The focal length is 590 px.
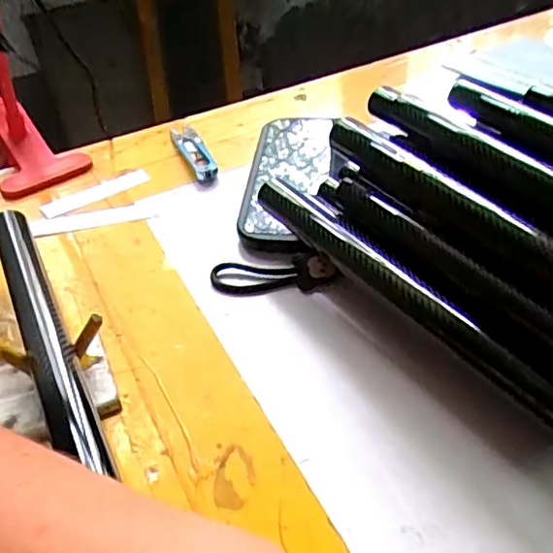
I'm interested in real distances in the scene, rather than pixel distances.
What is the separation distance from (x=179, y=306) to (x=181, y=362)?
0.137 ft

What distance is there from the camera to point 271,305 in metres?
0.361

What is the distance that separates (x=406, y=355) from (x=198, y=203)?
0.213m

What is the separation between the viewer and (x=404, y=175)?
326 mm

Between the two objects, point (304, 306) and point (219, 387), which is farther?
point (304, 306)

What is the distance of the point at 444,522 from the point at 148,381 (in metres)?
0.164

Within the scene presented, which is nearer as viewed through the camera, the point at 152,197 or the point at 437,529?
the point at 437,529

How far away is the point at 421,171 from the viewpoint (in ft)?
1.049

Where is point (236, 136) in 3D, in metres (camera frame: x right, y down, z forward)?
(-0.036, -0.124, 0.520)

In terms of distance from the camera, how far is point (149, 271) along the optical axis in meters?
0.390

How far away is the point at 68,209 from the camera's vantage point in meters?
0.456

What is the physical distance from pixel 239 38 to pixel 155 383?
1390 mm

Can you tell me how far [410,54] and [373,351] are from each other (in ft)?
1.323

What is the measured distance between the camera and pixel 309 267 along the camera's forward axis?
370 mm

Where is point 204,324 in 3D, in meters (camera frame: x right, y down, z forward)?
(-0.042, 0.028, 0.346)

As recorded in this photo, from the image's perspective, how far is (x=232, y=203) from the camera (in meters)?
0.473

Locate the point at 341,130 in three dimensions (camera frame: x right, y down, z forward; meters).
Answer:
(0.040, -0.089, 0.362)

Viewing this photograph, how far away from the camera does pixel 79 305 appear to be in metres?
0.368

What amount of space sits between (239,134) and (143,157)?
0.088m

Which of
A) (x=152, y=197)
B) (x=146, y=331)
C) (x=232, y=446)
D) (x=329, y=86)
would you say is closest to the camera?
(x=232, y=446)

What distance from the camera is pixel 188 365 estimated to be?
12.83 inches

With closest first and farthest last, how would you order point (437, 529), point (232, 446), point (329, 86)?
1. point (437, 529)
2. point (232, 446)
3. point (329, 86)

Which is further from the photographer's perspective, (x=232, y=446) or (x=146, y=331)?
(x=146, y=331)
